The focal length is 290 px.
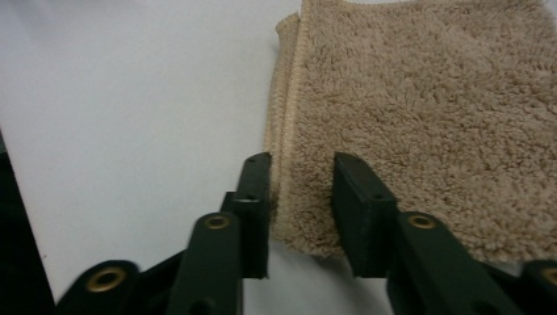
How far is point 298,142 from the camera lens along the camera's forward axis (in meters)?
0.108

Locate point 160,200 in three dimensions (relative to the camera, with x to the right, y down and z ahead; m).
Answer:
(-0.052, 0.019, 0.126)

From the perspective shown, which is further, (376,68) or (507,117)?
(376,68)

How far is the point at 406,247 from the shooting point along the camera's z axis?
0.061 m

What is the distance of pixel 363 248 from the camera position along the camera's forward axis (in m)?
0.072

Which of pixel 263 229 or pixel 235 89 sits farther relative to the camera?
pixel 235 89

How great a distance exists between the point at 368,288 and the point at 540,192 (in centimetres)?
6.7

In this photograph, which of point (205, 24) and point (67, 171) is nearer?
point (67, 171)

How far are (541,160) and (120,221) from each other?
166mm

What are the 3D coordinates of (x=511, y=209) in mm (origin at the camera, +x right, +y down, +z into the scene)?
(77, 17, 94)

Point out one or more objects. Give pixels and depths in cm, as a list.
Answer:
- towel (427, 118): 11.7 cm

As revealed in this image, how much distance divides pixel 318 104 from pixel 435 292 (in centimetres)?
8.6

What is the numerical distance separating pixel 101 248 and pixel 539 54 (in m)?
0.215

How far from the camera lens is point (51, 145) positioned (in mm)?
146

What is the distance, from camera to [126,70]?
0.545 feet

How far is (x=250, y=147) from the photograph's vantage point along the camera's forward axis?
0.442 ft

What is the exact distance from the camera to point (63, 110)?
156 millimetres

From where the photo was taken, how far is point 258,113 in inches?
5.66
